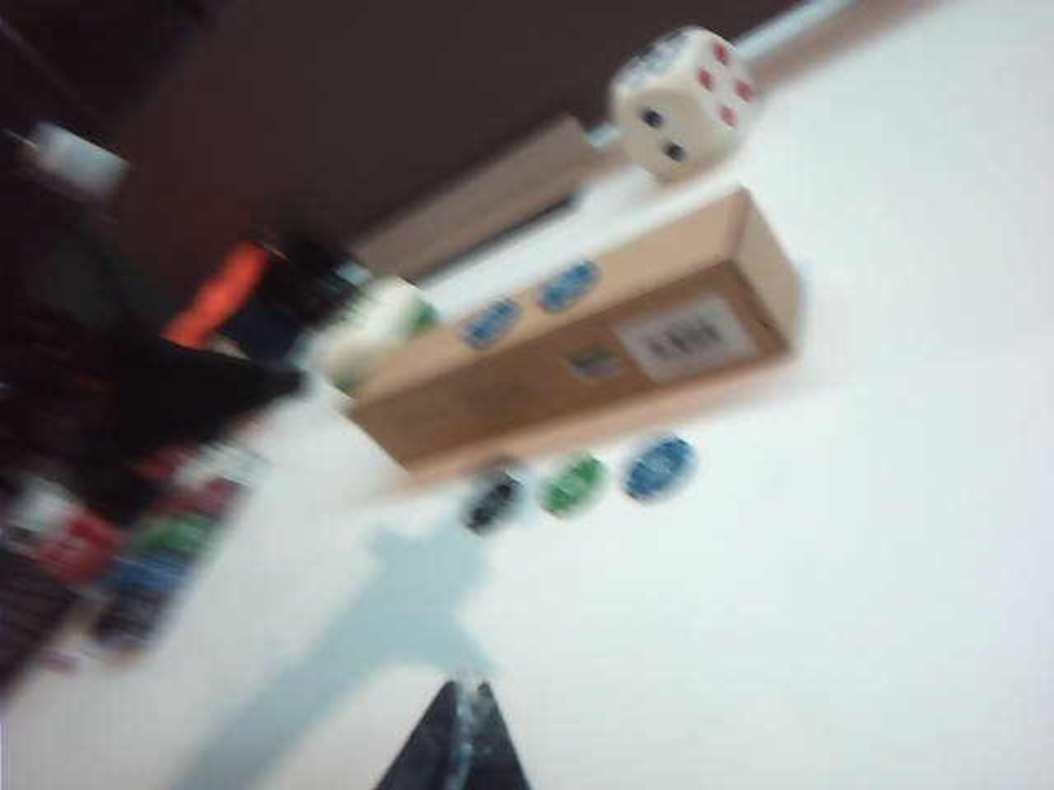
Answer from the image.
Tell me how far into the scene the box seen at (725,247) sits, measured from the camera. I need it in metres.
Roughly 0.343 metres

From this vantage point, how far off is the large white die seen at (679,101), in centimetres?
Roughly 56.0 centimetres

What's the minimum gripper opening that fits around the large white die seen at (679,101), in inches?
Roughly 4.3 inches

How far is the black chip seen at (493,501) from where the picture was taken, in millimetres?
Roughly 439 millimetres

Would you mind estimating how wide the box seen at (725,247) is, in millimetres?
Roughly 85 millimetres

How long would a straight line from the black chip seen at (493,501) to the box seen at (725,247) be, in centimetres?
Roughly 19.6 centimetres

